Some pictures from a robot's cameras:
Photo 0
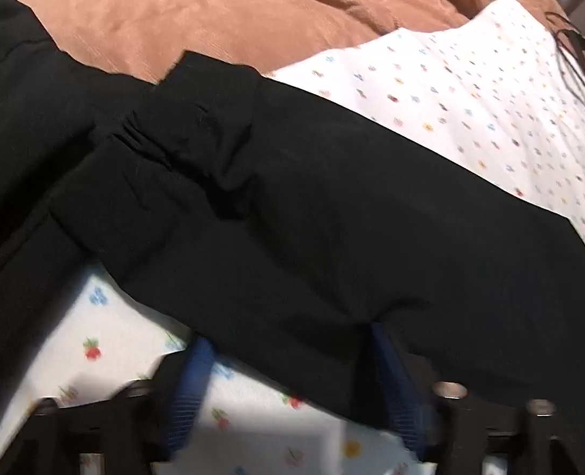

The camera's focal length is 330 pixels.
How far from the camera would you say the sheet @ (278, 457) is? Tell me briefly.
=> Looks like 0.102 meters.
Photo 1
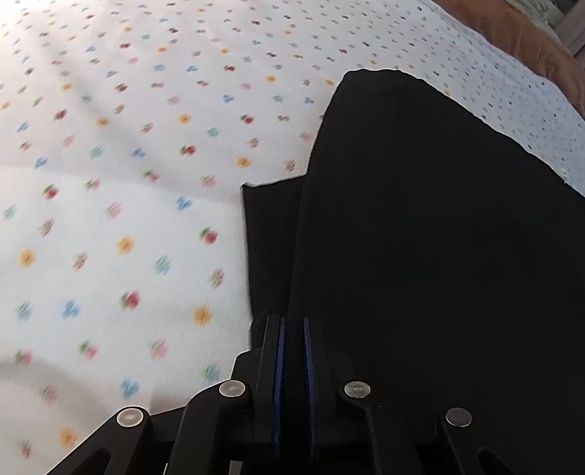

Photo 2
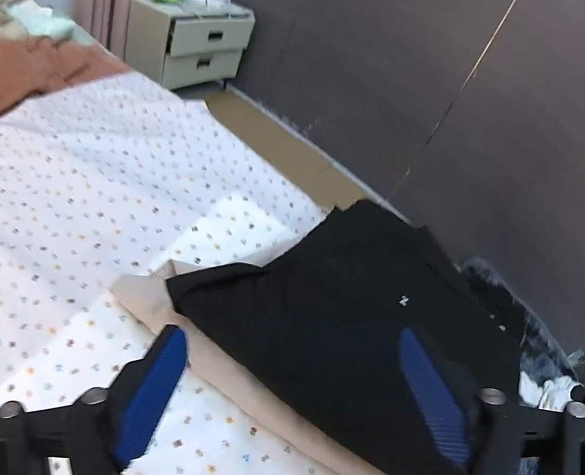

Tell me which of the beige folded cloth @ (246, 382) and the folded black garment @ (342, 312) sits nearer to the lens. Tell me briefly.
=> Looks like the beige folded cloth.
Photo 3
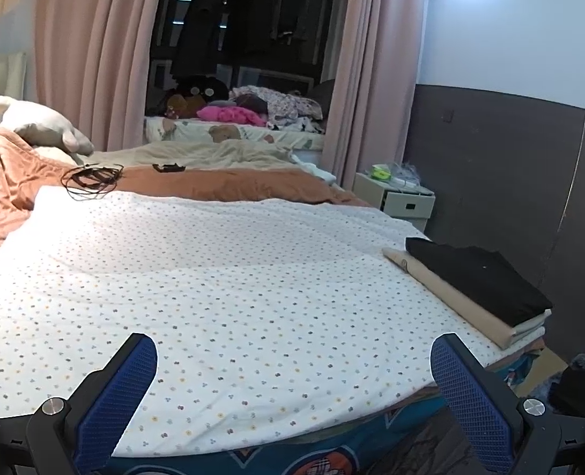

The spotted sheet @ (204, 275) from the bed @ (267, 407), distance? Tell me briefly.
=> Around 0.357 meters, point to point.
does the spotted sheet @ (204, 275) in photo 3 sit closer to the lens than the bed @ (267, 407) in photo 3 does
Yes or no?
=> no
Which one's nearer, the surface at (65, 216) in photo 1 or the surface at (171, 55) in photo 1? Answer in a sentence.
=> I'd say the surface at (65, 216) in photo 1.
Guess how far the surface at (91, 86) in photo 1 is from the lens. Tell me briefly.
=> About 0.169 meters.
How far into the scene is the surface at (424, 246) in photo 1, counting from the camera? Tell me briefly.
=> About 0.157 meters.
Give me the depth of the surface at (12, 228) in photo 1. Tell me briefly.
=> Somewhere near 0.116 meters.
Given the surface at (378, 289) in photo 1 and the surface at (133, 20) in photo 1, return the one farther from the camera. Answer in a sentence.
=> The surface at (133, 20) in photo 1 lies farther out.
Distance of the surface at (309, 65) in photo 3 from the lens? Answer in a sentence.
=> The depth is 2.726 meters.
